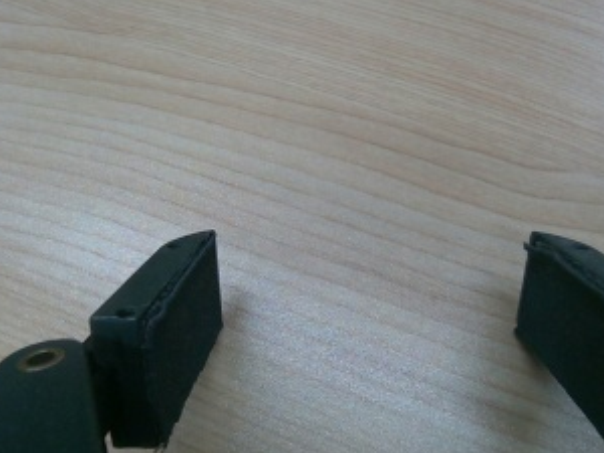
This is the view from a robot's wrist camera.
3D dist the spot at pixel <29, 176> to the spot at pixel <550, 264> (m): 0.140
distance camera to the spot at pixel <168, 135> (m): 0.139
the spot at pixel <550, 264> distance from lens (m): 0.077
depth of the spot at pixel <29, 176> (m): 0.134
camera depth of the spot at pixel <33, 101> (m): 0.149
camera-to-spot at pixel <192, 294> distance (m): 0.079
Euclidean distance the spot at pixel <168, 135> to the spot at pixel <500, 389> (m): 0.116
